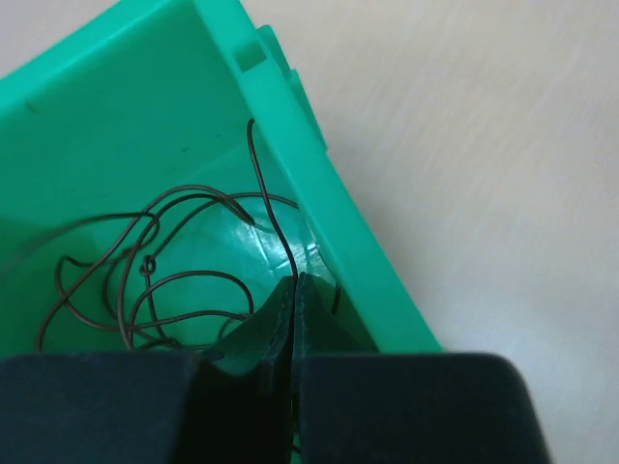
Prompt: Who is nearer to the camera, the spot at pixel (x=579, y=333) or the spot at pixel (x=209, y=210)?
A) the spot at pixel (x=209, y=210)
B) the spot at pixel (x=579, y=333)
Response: B)

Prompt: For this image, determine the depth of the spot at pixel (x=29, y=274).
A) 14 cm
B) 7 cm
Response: A)

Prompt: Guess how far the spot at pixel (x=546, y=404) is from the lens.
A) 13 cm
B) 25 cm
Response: A)

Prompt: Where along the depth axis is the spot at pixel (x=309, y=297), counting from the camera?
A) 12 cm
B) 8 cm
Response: A)

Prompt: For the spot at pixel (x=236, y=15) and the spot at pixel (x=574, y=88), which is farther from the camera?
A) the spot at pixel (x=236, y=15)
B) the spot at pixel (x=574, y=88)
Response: B)

